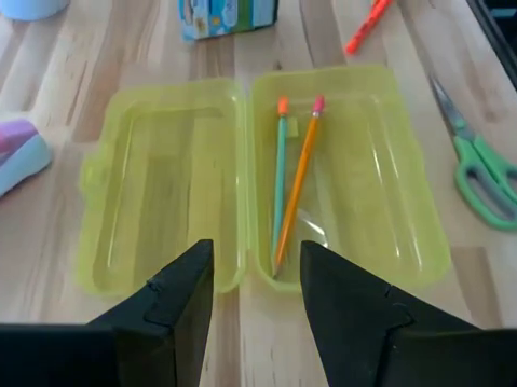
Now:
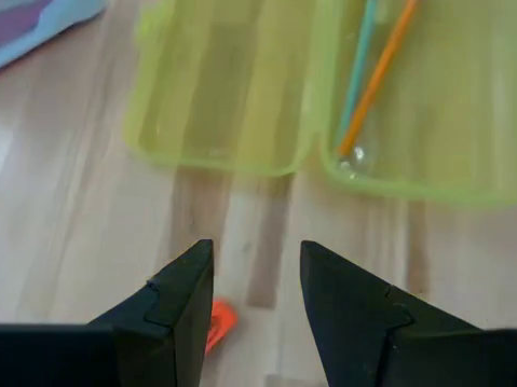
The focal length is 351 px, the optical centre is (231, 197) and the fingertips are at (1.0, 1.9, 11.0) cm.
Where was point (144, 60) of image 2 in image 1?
[90, 204]
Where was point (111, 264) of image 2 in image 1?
out of view
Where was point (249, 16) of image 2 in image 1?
[180, 149]
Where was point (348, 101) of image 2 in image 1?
[276, 215]
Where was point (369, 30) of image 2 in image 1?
[283, 147]
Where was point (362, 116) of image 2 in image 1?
[289, 226]
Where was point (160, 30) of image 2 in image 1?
[104, 172]
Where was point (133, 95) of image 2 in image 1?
[83, 237]
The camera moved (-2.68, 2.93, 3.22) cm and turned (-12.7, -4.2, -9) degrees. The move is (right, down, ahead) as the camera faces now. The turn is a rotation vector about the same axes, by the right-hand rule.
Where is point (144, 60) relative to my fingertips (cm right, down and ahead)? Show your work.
Match in image 1: (90, 204)
Lens distortion: small
With the camera's turn undone = (90, 204) rotated by (12.7, 4.2, 9) degrees = (122, 106)
Disparity in y = 106 - 60 = 46 px
Pixels from centre = 106 - 197 = -91 px
Depth = (focal length · move down - pixels from centre · move ahead) / disparity = (351 · 2.93 - (-91) · 3.22) / 46 = (1028.43 - (-293.02)) / 46 = 1321.45 / 46 = 28.7 cm
Right of the camera = (x - centre x) · depth / focal length = (144 - 231) · 28.7 / 351 = -7.1 cm
Down from the camera = (y - centre y) · depth / focal length = (60 - 197) · 28.7 / 351 = -11.2 cm
Offset = (right, down, depth) - fingertips = (-7.1, -11.2, 28.7) - (1.0, 1.9, 11.0) = (-8.1, -13.1, 17.7) cm
Is that point where the fingertips would close? no
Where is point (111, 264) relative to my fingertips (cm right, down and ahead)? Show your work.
Match in image 1: out of view, so can't triangulate
Depth ≈ 24.9 cm
Right of the camera = (x - centre x) · depth / focal length = (111 - 231) · 24.9 / 351 = -8.5 cm
Down from the camera = (y - centre y) · depth / focal length = (264 - 197) · 24.9 / 351 = 4.8 cm
Offset = (right, down, depth) - fingertips = (-8.5, 4.8, 24.9) - (1.0, 1.9, 11.0) = (-9.5, 2.9, 13.9) cm
Is that point where the fingertips would close? no
